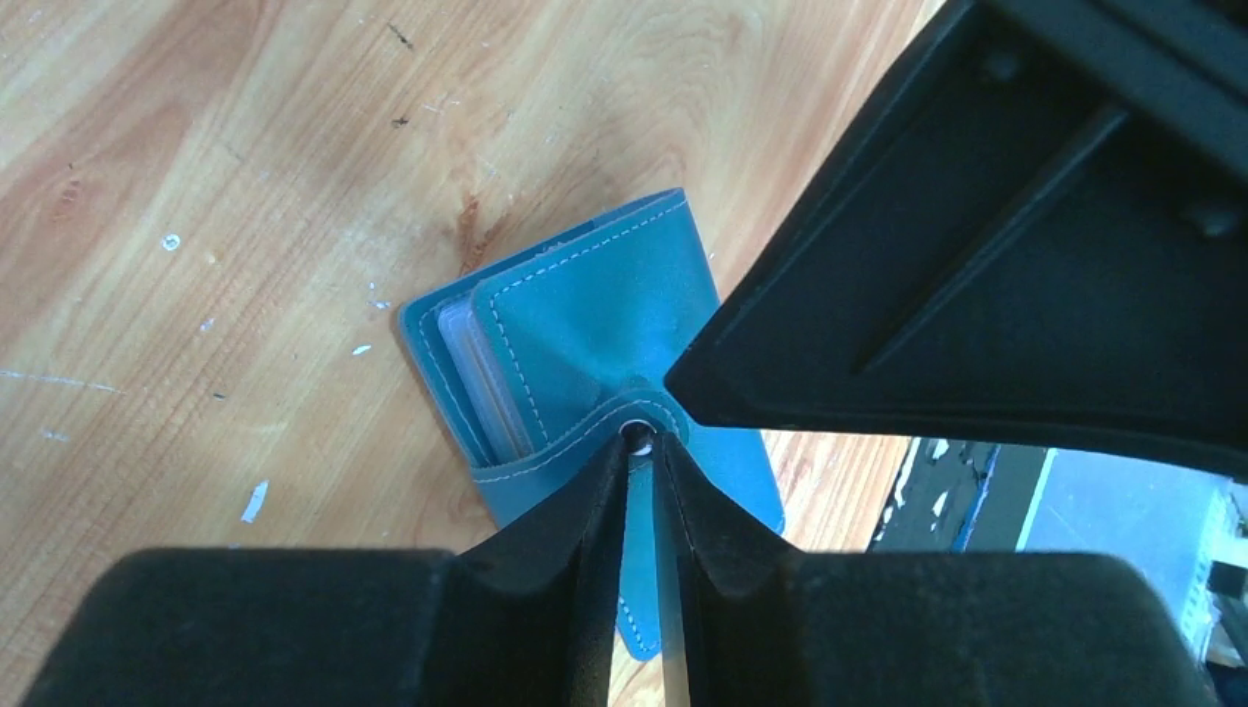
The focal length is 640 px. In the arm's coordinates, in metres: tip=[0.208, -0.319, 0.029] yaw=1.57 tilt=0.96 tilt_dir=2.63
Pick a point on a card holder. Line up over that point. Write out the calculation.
Card holder: at (548, 339)
Where the gripper would land: (632, 439)
Gap right in the picture ≈ -0.020 m
Gap up in the picture ≈ 0.024 m
Picture right, in the arm's axes = (cos(yaw), sin(yaw)) = (cos(1.57), sin(1.57)) = (0.001, 1.000)
Picture up, in the arm's axes = (-sin(yaw), cos(yaw)) = (-1.000, 0.001)
Move = gap right × picture right + gap up × picture up = -0.020 × (0.001, 1.000) + 0.024 × (-1.000, 0.001) = (-0.024, -0.020) m
Goal = tip + move = (0.208, -0.319) + (-0.024, -0.020) = (0.184, -0.339) m
Length of the move = √((-0.024)² + (-0.020)²) = 0.031 m
Lined up already (within 0.02 m)? 0.031 ≥ 0.02, so no
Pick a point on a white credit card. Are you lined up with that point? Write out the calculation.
White credit card: at (479, 368)
Where the gripper would land: (632, 439)
Gap right in the picture ≈ -0.033 m
Gap up in the picture ≈ 0.017 m
Picture right, in the arm's axes = (cos(yaw), sin(yaw)) = (cos(1.57), sin(1.57)) = (0.001, 1.000)
Picture up, in the arm's axes = (-sin(yaw), cos(yaw)) = (-1.000, 0.001)
Move = gap right × picture right + gap up × picture up = -0.033 × (0.001, 1.000) + 0.017 × (-1.000, 0.001) = (-0.017, -0.033) m
Goal = tip + move = (0.208, -0.319) + (-0.017, -0.033) = (0.191, -0.352) m
Length of the move = √((-0.017)² + (-0.033)²) = 0.037 m
Lined up (within 0.02 m)? 0.037 ≥ 0.02, so no
